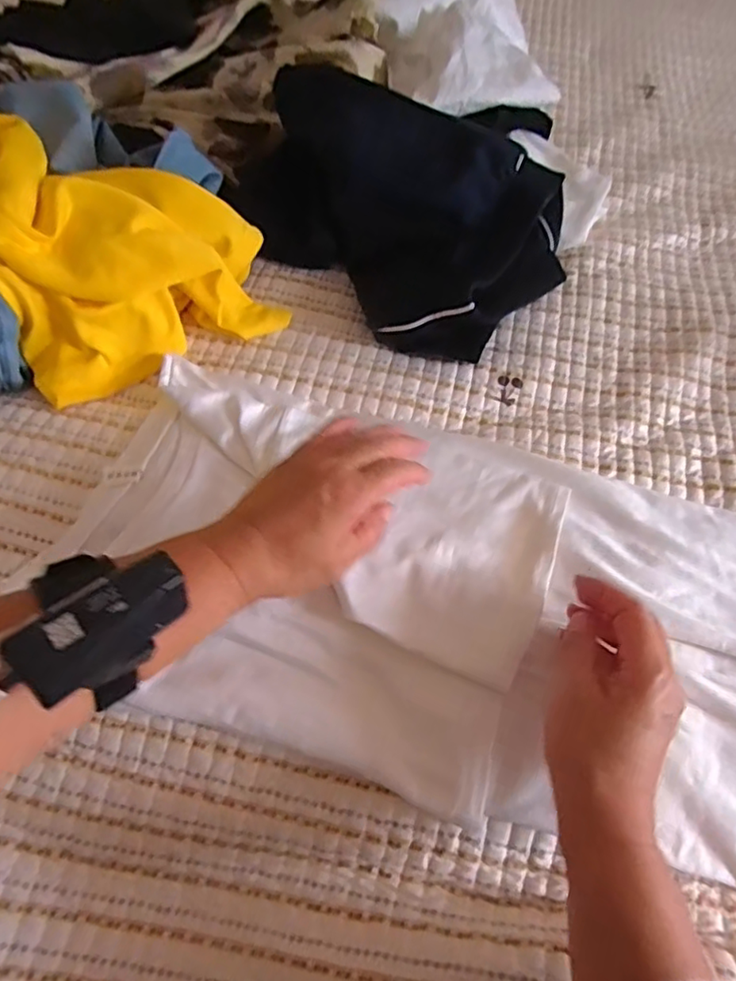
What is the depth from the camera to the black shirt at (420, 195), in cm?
55.3
